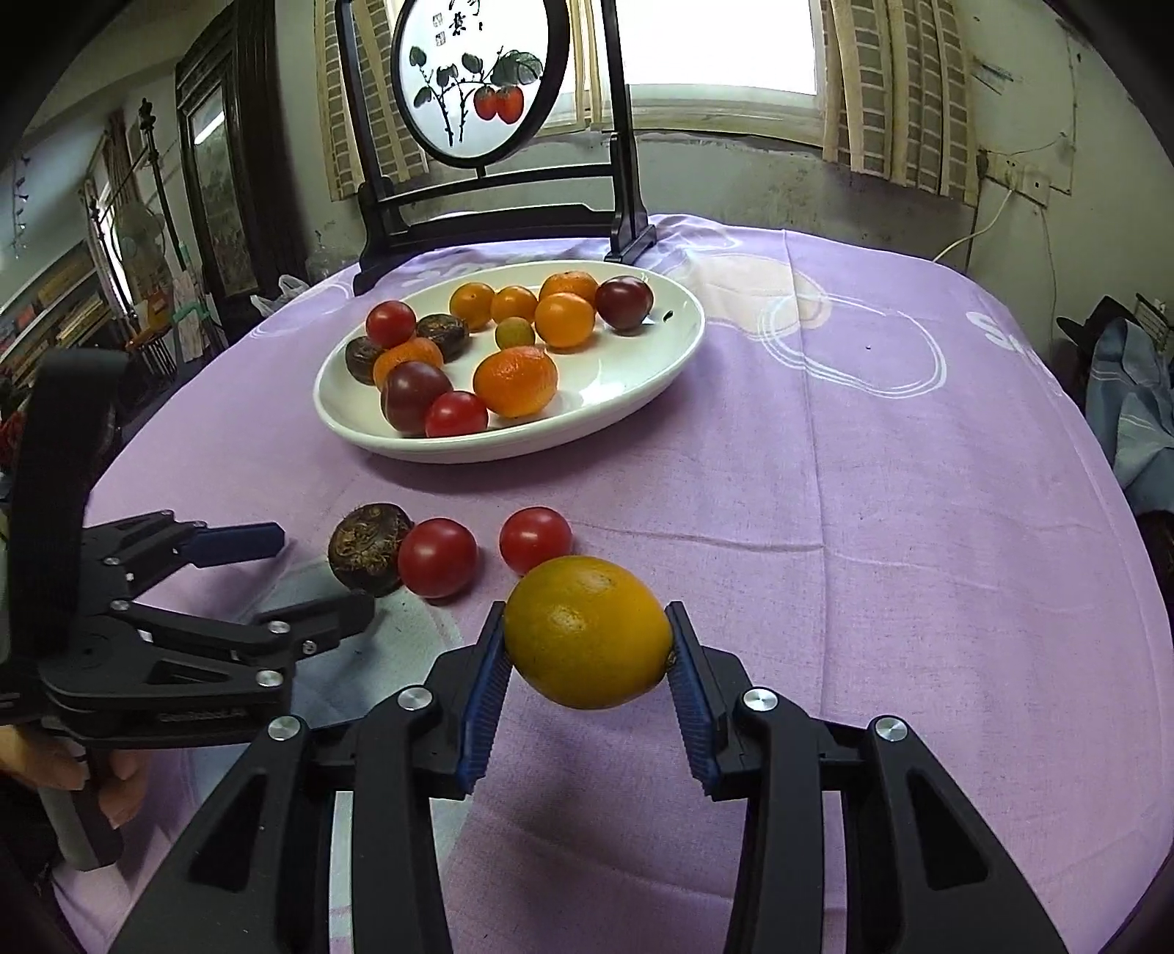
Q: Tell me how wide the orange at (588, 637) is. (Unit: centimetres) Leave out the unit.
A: 3.7
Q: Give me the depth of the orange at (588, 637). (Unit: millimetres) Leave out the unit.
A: 95
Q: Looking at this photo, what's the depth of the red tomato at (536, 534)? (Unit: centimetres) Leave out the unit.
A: 16.5
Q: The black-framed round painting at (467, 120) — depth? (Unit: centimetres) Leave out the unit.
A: 35.7
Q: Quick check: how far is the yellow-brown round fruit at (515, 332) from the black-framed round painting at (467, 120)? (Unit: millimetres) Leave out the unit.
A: 338
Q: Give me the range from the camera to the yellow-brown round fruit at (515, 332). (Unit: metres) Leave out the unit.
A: 0.273
